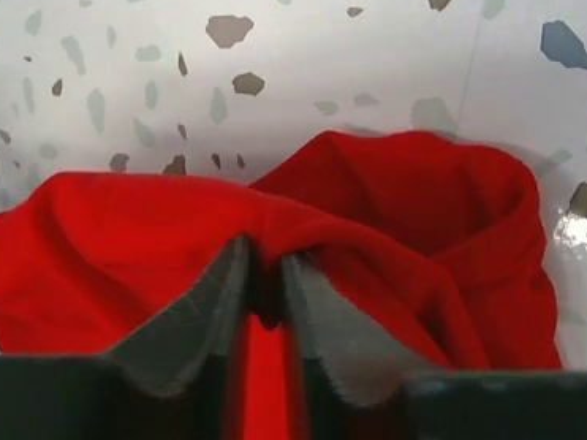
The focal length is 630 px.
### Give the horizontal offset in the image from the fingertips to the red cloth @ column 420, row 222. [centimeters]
right by 4.7

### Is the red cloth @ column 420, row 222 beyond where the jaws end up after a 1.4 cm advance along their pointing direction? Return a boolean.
True

